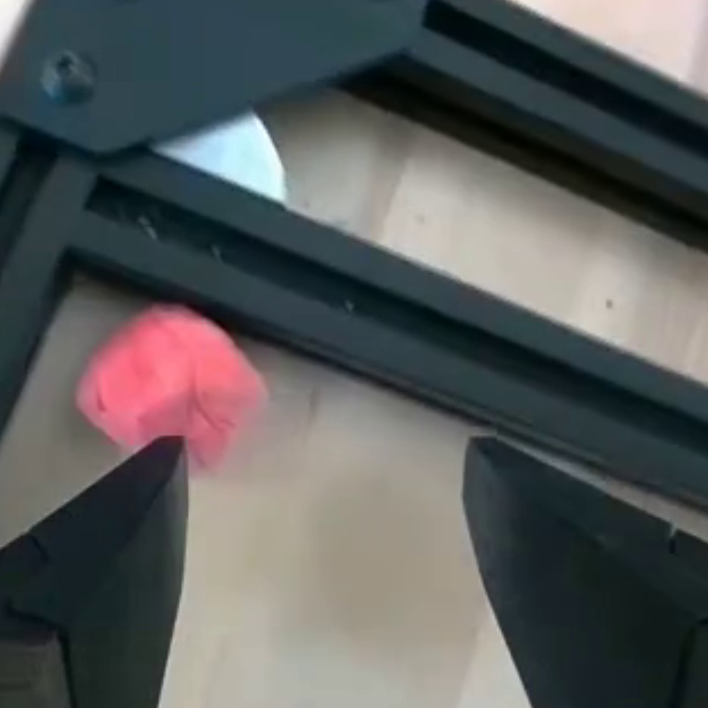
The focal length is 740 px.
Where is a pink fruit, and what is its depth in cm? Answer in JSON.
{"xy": [166, 386], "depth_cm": 11.6}
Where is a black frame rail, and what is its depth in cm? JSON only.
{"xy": [302, 255], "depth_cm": 12.5}
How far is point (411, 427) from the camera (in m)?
0.145
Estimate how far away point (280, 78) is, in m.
0.124
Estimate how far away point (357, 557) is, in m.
0.140
